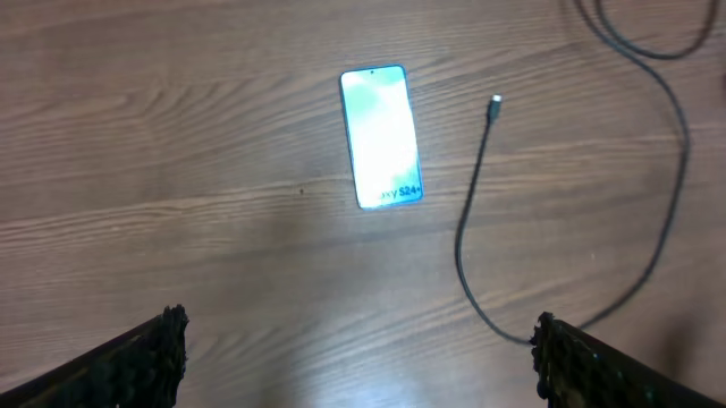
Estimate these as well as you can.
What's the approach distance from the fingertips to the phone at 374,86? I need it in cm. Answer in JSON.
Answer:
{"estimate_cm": 36.3}
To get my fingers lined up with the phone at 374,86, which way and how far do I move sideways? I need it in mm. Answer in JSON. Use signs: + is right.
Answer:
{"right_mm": 12}
